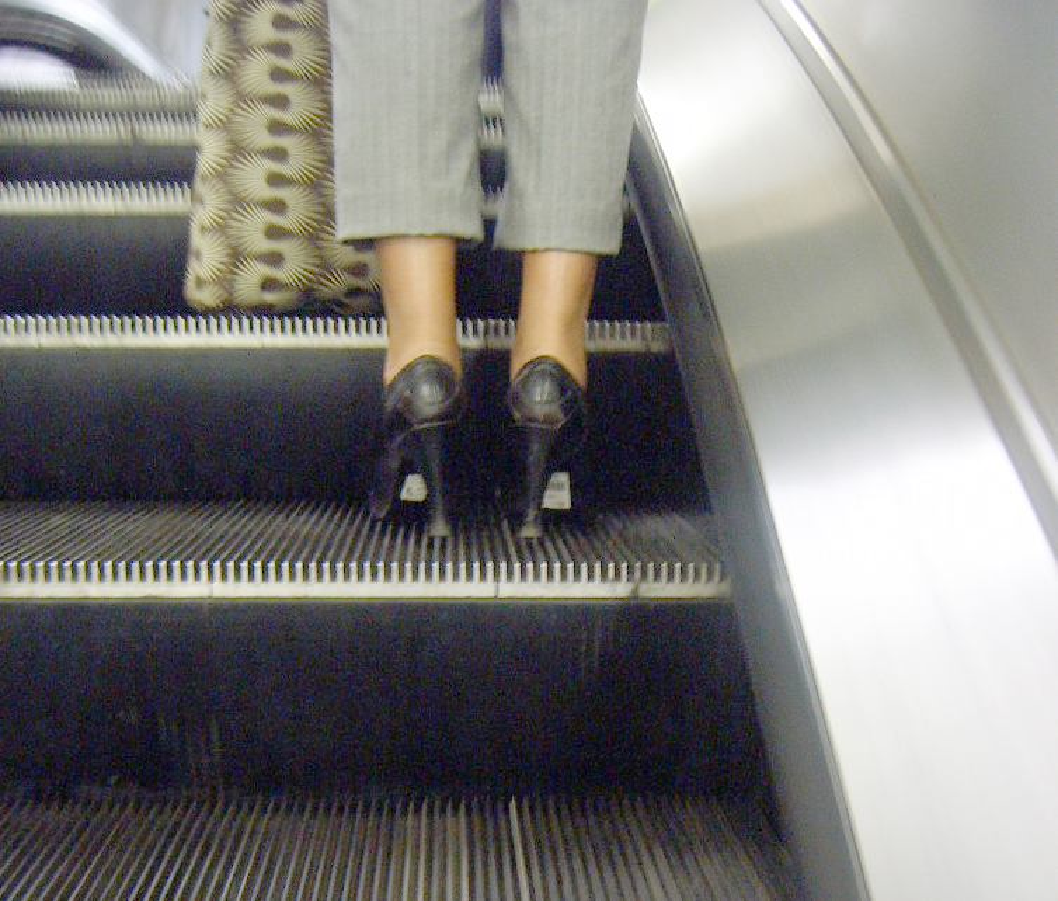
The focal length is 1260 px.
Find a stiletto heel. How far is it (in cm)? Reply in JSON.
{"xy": [417, 435], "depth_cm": 109.2}
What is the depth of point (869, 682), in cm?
82.7
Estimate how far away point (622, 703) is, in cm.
102.1
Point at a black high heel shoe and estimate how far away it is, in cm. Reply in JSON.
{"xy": [545, 427], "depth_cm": 110.1}
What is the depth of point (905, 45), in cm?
95.5
